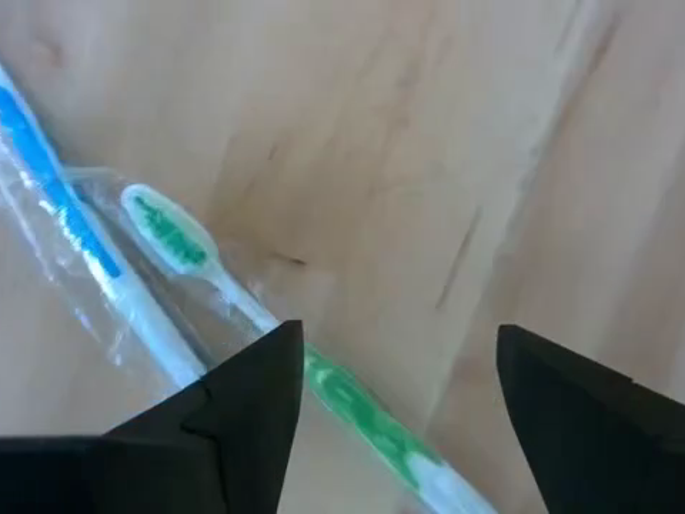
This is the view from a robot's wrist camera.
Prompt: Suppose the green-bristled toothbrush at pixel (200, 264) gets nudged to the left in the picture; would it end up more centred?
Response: no

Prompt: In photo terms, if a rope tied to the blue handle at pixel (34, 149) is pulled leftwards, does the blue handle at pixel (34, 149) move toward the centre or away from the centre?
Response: away from the centre

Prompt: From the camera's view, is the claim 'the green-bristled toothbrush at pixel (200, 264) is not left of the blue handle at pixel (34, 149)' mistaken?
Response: no

